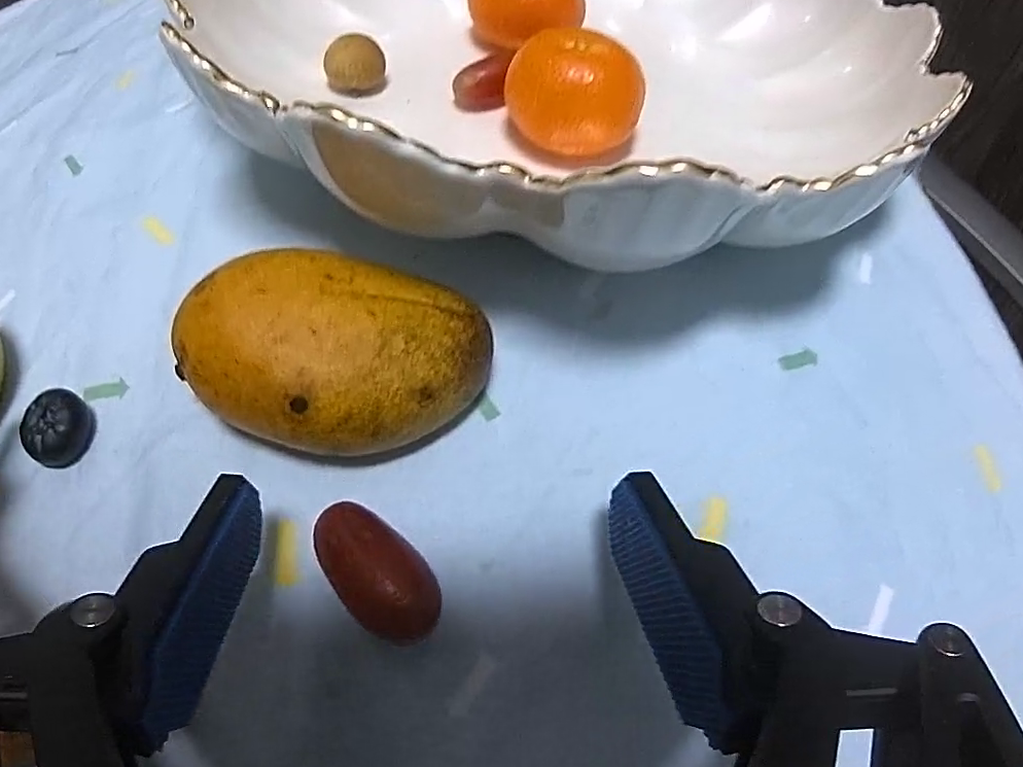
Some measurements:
Should a claim that the mango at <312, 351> takes up less space than the red fruit at <381, 579> be corrected?
a) yes
b) no
Answer:
a) yes
Claim one says the mango is the smaller object; claim two says the red fruit at <381, 579> is the smaller object. Which is wrong, claim one or claim two?
a) claim one
b) claim two
Answer:
a) claim one
When handing tools across in bottom-to-top image order, which of the mango or the red fruit at <381, 579> passes over last?
a) the mango
b) the red fruit
Answer:
a) the mango
